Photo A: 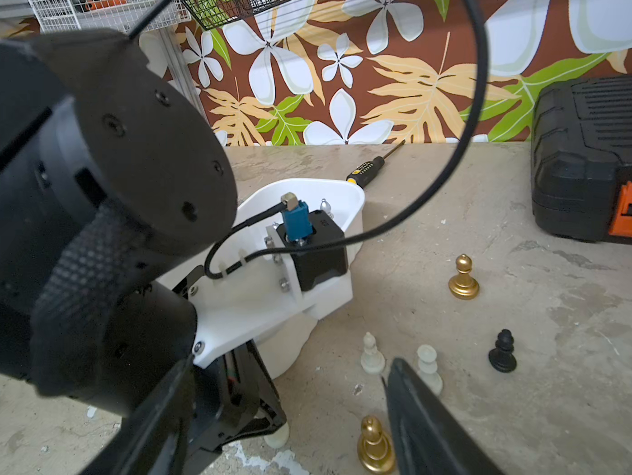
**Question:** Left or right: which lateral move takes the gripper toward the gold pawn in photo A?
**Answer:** right

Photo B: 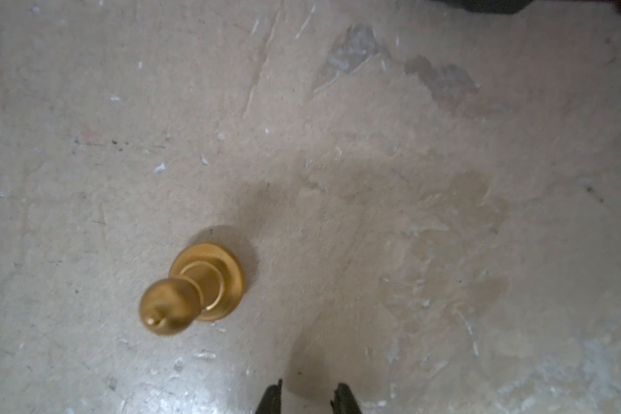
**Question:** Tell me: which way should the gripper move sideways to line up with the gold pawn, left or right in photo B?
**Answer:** left

